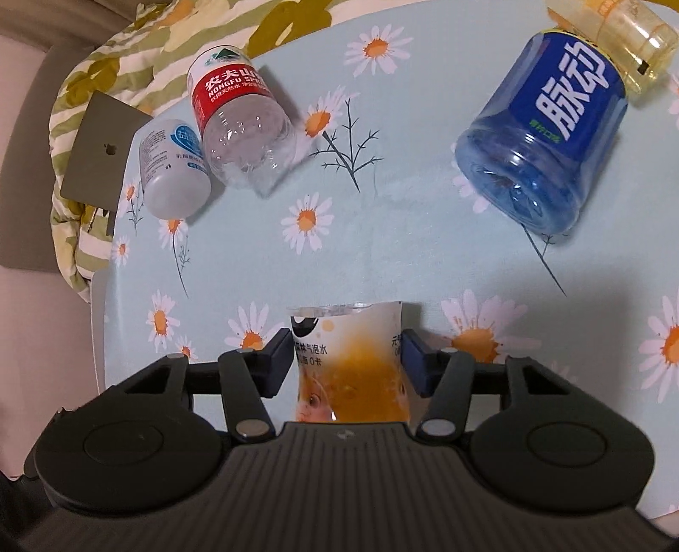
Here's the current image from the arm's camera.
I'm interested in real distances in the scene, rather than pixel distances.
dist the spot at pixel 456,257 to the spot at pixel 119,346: 37 cm
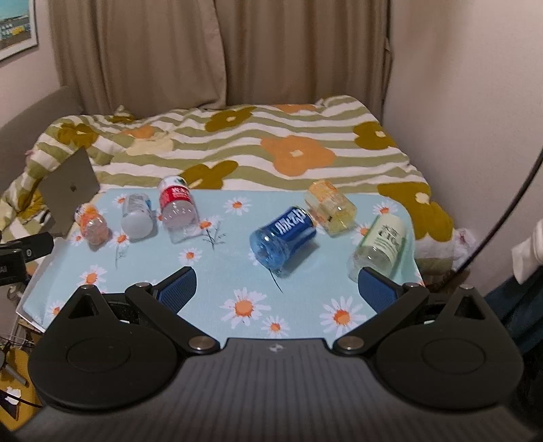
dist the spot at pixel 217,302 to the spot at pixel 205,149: 83 cm
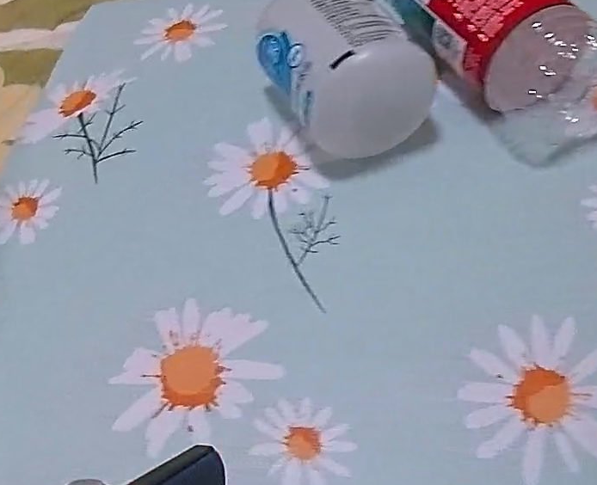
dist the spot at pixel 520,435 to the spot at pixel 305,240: 12 cm
